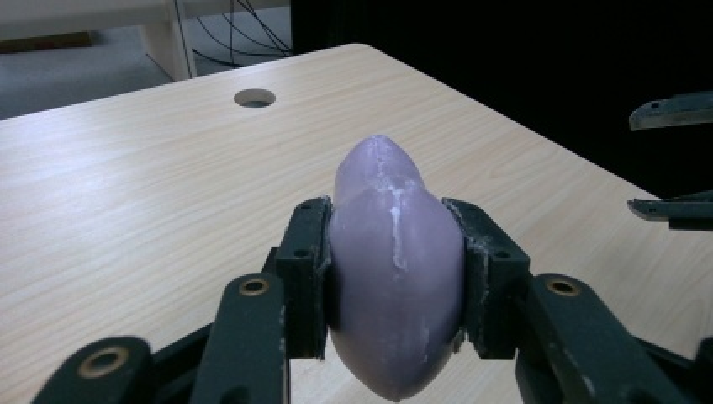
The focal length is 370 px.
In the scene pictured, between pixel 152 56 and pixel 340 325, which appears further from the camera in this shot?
pixel 152 56

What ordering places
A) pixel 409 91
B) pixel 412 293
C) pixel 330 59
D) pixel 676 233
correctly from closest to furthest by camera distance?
pixel 412 293
pixel 676 233
pixel 409 91
pixel 330 59

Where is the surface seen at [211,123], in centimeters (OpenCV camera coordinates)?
(-16.2, -8.7, 40.4)

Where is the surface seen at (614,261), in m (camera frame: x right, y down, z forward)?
(0.226, 0.052, 0.318)

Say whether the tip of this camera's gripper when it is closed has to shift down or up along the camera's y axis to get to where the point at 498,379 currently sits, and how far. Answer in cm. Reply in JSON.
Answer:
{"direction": "down", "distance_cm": 10.4}

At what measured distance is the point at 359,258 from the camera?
0.076m

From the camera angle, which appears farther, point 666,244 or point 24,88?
point 24,88

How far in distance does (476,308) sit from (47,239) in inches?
12.49

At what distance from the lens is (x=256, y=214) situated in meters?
0.310

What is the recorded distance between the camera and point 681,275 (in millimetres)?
315

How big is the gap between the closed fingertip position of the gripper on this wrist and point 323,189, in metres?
0.235

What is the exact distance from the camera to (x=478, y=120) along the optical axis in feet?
1.586

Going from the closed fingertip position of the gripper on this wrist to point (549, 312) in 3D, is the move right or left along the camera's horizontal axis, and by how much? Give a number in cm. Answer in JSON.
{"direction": "right", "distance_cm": 2.3}

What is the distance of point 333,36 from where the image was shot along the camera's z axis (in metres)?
1.480

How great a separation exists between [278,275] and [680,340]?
330mm

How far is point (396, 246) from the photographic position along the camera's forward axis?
7.2 cm

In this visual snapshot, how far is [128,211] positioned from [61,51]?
2.661 meters

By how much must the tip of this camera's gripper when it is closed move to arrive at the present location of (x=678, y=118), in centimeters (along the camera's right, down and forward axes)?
(16.8, -5.4, 8.6)

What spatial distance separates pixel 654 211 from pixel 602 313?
181mm

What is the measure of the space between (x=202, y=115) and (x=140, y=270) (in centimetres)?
21.8

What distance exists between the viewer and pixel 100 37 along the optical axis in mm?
2408

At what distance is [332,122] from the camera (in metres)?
0.435

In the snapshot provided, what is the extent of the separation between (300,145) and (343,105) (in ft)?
0.359

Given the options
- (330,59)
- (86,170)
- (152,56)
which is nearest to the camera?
(86,170)

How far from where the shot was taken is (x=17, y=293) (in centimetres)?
23.5

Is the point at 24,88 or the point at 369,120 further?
the point at 24,88

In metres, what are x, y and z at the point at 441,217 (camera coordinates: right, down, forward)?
(0.019, 0.003, 0.081)
